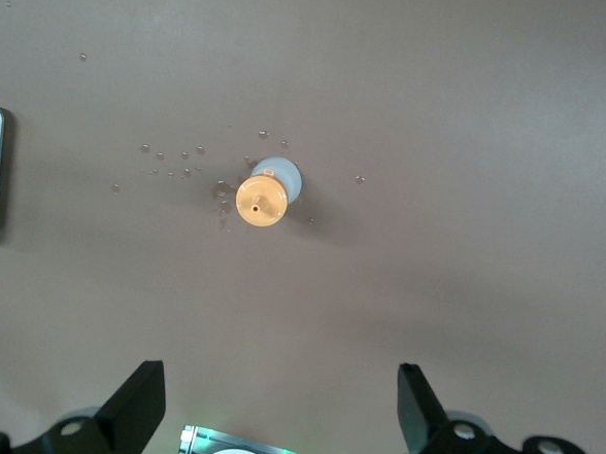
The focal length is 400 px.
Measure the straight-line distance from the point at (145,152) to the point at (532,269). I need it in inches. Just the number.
23.0
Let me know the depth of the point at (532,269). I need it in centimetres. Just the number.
57.5
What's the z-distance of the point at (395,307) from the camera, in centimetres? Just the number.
59.9
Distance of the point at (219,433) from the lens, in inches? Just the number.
26.3
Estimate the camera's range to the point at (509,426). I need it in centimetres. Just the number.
63.5
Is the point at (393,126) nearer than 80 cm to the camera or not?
yes
